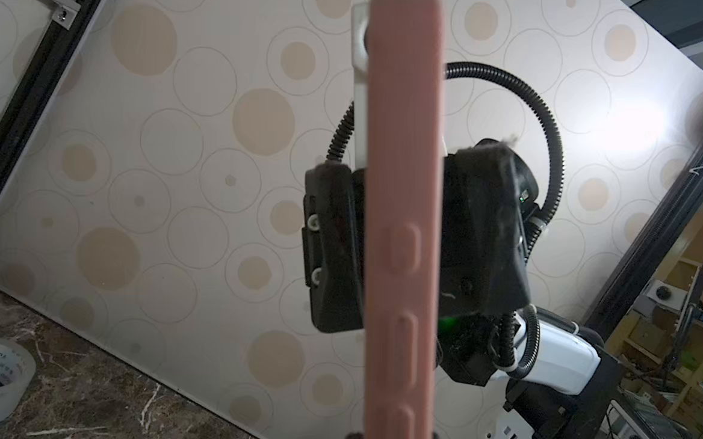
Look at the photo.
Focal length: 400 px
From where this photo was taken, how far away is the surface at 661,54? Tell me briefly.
The distance between the lens and the surface at 661,54 is 66.7cm.
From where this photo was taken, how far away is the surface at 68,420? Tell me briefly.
The distance between the lens and the surface at 68,420 is 55.4cm.
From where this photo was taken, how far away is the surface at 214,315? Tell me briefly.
The distance between the lens and the surface at 214,315 is 75.8cm.
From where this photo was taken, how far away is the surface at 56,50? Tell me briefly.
The distance between the lens and the surface at 56,50 is 68.2cm.
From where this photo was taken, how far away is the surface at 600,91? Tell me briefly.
The distance between the lens and the surface at 600,91 is 68.0cm.
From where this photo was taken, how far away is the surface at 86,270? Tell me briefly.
The distance between the lens and the surface at 86,270 is 75.4cm.
